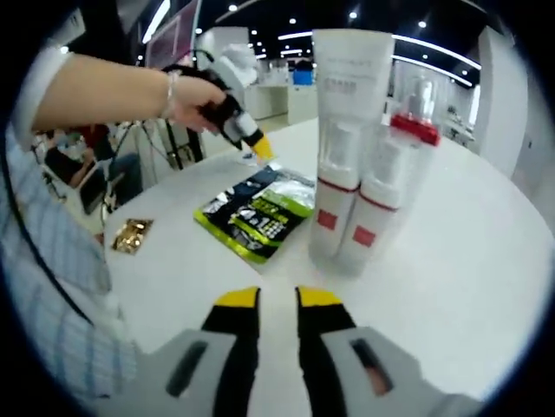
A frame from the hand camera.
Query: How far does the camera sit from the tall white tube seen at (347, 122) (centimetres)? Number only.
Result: 10.7
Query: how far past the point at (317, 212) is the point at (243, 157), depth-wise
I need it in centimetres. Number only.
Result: 20.3
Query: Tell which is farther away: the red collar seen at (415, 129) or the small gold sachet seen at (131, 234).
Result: small gold sachet
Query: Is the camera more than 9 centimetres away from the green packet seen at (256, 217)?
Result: yes
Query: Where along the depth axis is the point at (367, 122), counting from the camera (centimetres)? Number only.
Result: 10.0
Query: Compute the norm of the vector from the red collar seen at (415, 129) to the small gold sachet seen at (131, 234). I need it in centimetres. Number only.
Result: 32.2
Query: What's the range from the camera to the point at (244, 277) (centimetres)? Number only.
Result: 15.5
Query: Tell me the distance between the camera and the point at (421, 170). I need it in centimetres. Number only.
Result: 9.0
